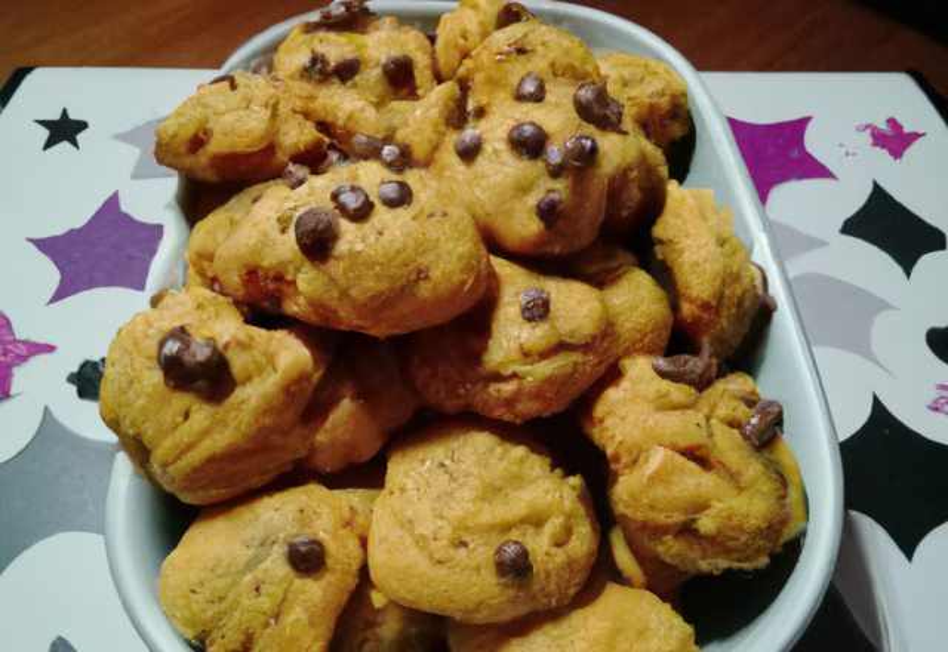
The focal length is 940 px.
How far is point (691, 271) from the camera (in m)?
0.231
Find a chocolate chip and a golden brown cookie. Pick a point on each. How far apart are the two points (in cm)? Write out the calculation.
Chocolate chip: pixel (190, 362), depth ≈ 19.8 cm
Golden brown cookie: pixel (359, 251), depth ≈ 20.0 cm
Gap in the image plane ≈ 4.3 cm
Depth gap = 20.0 - 19.8 = 0.2 cm
Total distance = sqrt(gap in the image plane^2 + depth gap^2) = sqrt(4.3^2 + 0.2^2) = 4.3 cm
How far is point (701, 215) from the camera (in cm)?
23.7
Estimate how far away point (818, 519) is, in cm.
20.8
